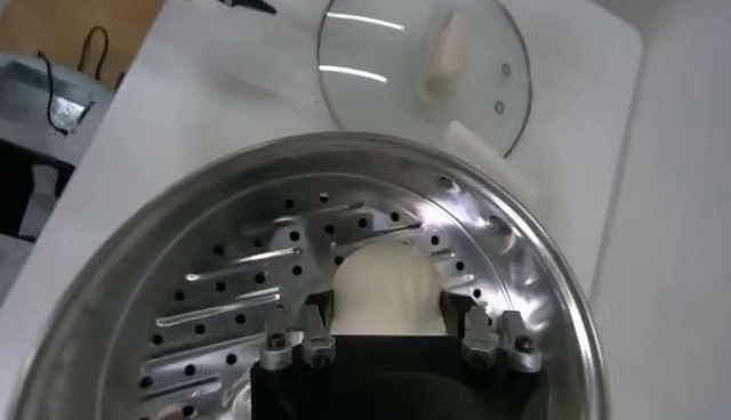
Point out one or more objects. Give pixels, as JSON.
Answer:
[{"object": "held bun", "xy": [387, 291]}]

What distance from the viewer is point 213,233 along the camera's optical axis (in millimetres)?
234

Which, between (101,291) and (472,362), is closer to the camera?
(472,362)

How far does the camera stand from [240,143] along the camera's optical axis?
0.404 meters

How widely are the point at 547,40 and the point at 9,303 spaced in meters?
0.684

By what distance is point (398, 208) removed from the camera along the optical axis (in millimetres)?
267

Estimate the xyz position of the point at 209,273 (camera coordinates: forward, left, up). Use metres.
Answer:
(0.238, 0.101, -0.037)

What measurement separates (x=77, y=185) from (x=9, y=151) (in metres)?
0.529

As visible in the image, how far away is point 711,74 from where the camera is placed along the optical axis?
1.490 feet

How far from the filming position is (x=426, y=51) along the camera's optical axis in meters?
0.474

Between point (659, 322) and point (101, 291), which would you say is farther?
point (659, 322)

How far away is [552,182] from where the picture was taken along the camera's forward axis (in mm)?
496

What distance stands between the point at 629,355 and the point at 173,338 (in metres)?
0.534

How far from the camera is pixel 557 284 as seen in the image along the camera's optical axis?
0.749 ft

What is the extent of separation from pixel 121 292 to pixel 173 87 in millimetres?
276

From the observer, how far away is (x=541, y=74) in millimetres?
515

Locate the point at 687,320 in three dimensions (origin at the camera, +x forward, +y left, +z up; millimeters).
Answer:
(513, -434, -144)

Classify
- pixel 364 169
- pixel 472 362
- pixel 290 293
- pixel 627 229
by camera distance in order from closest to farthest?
1. pixel 472 362
2. pixel 364 169
3. pixel 290 293
4. pixel 627 229
